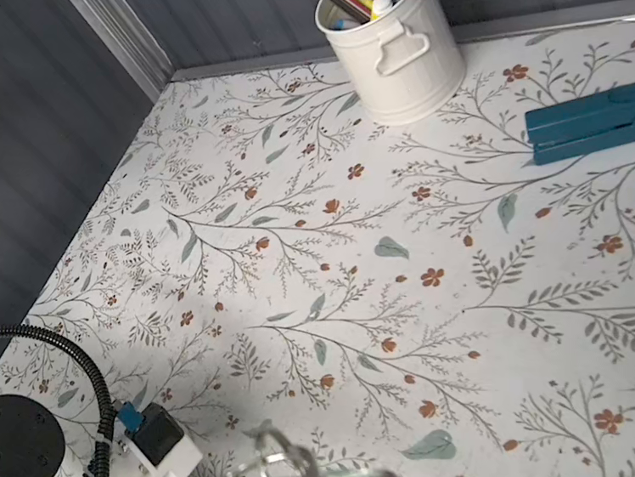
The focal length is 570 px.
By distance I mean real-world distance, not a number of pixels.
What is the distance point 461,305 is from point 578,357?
7.7cm

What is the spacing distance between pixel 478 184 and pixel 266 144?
0.246m

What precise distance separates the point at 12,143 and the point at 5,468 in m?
0.587

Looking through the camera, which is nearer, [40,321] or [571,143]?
[571,143]

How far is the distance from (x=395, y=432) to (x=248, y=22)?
547 millimetres

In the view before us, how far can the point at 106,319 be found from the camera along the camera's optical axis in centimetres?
63.3

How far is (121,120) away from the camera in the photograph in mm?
878

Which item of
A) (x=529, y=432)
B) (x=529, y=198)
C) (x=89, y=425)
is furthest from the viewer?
(x=89, y=425)

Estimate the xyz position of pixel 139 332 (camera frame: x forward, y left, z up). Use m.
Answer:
(0.595, 0.193, -0.095)

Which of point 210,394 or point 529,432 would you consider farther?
point 210,394

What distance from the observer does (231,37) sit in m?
0.816

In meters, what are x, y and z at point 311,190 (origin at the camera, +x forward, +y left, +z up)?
(0.602, 0.013, 0.045)

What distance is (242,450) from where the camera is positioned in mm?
469

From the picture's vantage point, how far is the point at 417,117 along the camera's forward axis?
0.588 m

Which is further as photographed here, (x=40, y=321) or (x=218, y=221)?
(x=40, y=321)

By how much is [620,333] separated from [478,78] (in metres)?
0.257

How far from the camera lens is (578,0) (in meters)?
0.609

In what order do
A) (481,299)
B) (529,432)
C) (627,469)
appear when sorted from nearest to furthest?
(627,469) → (529,432) → (481,299)

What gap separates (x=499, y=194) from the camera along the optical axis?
20.08 inches

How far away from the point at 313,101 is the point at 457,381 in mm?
355

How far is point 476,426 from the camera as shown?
0.415 metres

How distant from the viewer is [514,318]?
448 millimetres

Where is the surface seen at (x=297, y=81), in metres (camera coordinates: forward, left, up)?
(0.716, 0.032, 0.176)
